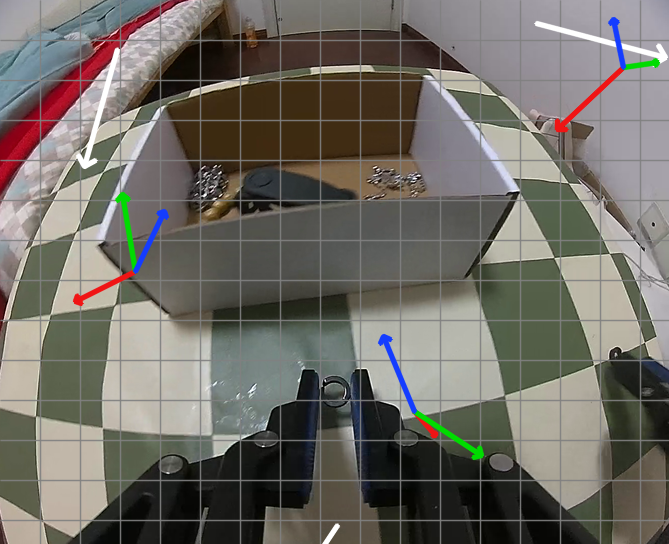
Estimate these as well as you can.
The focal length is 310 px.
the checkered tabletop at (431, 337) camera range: 151 mm
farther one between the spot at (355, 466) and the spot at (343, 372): The spot at (343, 372)
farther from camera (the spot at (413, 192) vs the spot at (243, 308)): The spot at (413, 192)
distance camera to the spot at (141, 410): 130 mm
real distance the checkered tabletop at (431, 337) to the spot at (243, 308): 100 mm
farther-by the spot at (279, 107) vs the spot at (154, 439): 57 mm
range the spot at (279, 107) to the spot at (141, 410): 197 mm
